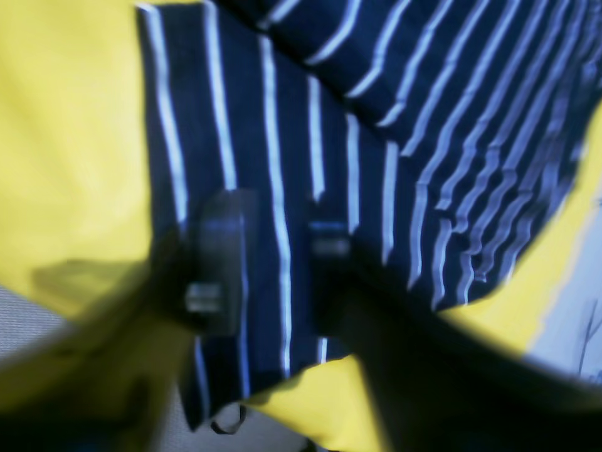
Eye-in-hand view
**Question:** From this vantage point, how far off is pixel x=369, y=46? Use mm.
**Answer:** Depth: 197 mm.

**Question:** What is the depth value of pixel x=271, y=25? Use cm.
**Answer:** Estimated at 16.4 cm.

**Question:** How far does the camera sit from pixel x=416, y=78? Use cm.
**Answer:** Close to 22.5 cm.

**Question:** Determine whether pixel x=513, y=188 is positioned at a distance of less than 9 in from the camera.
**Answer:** No.

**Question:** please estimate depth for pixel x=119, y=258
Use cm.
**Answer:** Estimated at 14.5 cm.

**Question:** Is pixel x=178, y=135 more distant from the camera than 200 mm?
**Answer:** No.

